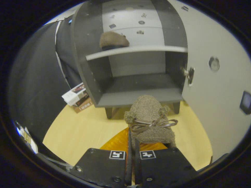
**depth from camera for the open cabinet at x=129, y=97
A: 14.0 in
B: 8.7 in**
A

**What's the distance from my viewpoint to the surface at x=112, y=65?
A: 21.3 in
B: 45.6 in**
A

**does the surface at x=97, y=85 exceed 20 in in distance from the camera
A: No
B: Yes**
A

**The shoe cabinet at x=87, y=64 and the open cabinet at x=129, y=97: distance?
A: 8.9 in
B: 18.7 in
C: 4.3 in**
A

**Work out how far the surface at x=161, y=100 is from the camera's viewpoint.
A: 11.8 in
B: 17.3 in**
A

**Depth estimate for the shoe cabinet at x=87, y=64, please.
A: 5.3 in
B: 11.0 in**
B

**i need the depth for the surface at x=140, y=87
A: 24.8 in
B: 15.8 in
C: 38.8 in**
B

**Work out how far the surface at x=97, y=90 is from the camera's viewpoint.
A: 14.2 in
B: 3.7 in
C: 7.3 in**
A

